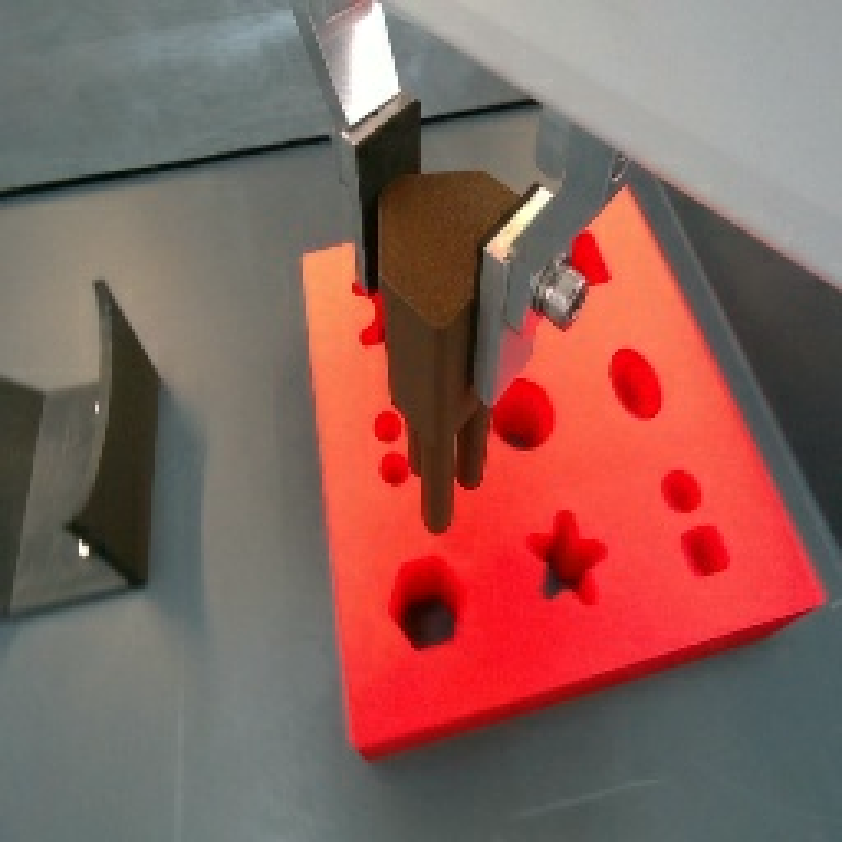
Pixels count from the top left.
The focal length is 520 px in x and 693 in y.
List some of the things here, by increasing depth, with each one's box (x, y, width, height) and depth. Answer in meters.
- red block with holes: [303, 194, 519, 562], 0.259 m
- black metal bracket: [0, 280, 158, 335], 0.331 m

